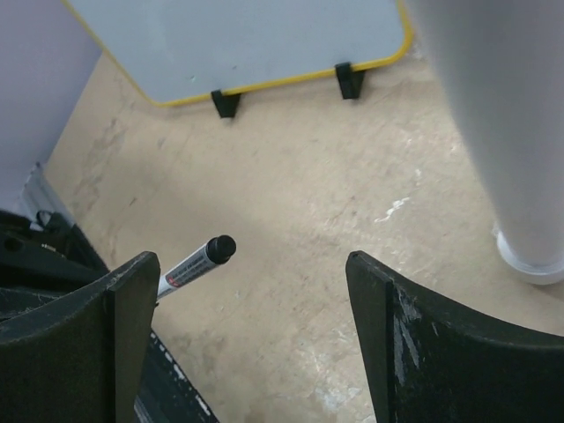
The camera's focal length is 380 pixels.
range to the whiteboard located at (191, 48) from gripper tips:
0.315m
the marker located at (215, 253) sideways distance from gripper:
0.014m left
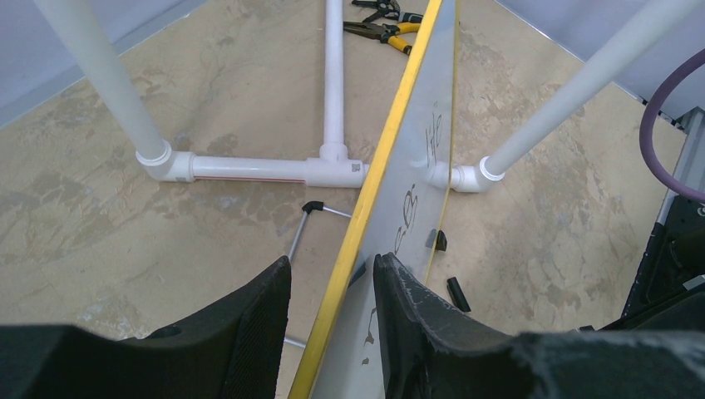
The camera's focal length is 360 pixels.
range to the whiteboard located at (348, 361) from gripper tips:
0.043m
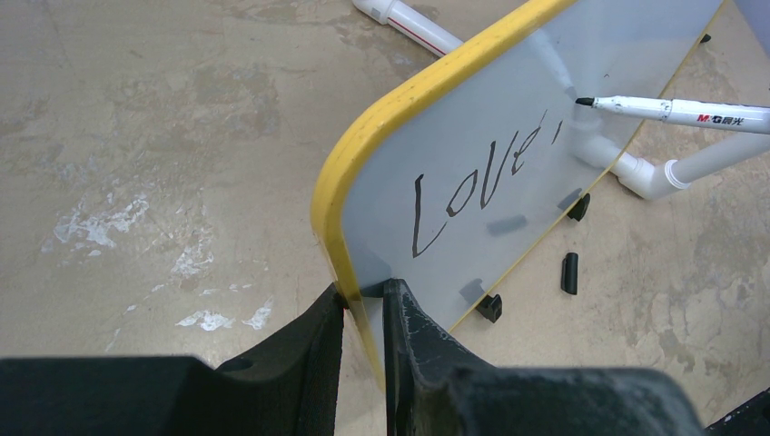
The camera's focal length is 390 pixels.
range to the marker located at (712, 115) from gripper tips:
0.151m
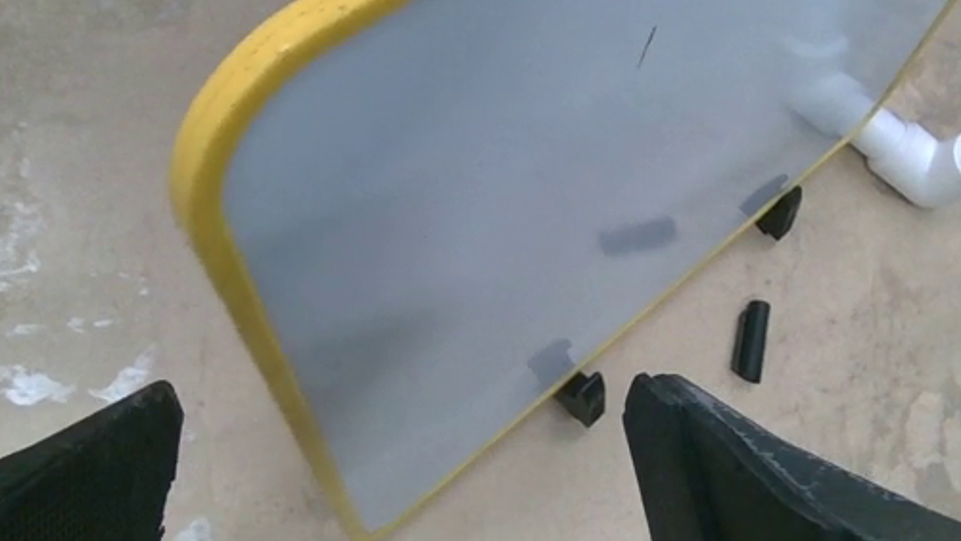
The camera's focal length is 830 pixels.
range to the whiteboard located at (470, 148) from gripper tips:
0.046m
